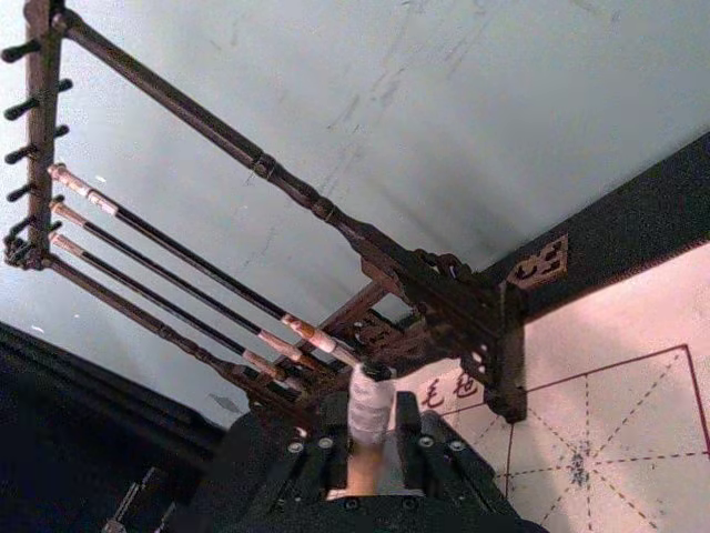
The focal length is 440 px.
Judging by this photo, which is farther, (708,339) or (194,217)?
(194,217)

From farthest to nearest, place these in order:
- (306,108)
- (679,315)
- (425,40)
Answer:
(306,108)
(425,40)
(679,315)

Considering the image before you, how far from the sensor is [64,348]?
936 mm

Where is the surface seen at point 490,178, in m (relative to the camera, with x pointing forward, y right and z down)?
(0.334, 0.106, -0.068)

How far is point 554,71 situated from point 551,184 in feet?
0.277

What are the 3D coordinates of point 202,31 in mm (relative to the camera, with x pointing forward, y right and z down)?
(318, -110, -173)

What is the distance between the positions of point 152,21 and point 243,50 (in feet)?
0.242

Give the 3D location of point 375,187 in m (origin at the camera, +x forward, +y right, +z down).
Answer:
(0.375, 0.020, -0.068)

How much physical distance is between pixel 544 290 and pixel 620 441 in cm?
12.7

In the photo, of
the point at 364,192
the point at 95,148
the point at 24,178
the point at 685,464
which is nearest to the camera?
the point at 685,464

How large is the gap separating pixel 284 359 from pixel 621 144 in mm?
305

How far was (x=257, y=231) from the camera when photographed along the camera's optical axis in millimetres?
468

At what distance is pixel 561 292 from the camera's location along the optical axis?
28.8 centimetres

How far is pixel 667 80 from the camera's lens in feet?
0.829

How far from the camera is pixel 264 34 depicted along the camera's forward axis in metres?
0.306

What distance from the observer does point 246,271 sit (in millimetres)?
526

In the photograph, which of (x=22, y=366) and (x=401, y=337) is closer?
(x=401, y=337)

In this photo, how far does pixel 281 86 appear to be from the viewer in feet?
1.086

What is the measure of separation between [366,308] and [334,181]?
134mm

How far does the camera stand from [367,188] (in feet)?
1.240

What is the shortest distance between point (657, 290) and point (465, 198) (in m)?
0.162

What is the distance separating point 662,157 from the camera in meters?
0.284
